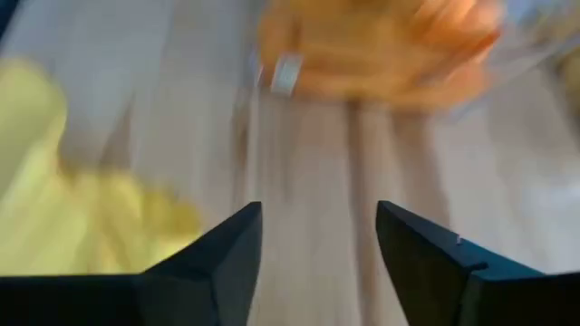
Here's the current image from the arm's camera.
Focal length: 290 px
The estimated depth of the towel near [82, 227] from the camera is 19.6 cm.
Looking at the spot at [281, 72] and the spot at [37, 258], what sits nearer the lens is the spot at [37, 258].
Along the camera's viewing axis, the spot at [140, 72] is 28.1 cm out.
Of the spot at [376, 27] and the spot at [325, 86], the one farther from the camera is the spot at [325, 86].
Along the camera's viewing axis, the spot at [136, 225] is 20.6 cm out.
The z-distance from the camera to the spot at [548, 167] is 28.7 cm.
